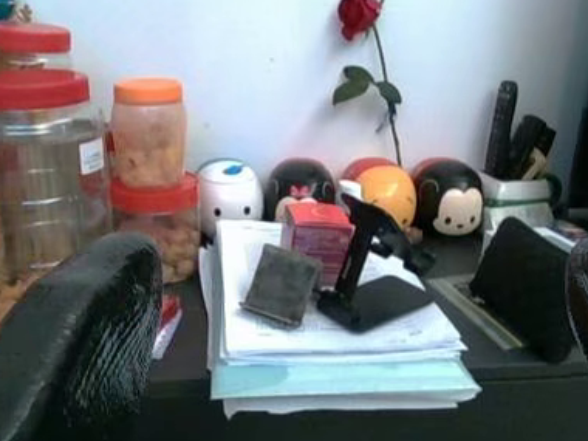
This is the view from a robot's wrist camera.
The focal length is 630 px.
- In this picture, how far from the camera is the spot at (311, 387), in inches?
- roughly 21.7 inches
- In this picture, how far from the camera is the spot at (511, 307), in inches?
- roughly 27.5 inches
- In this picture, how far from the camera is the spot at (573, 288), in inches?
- roughly 3.9 inches
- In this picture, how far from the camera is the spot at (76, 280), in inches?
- roughly 2.9 inches
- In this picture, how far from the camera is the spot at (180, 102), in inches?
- roughly 28.9 inches
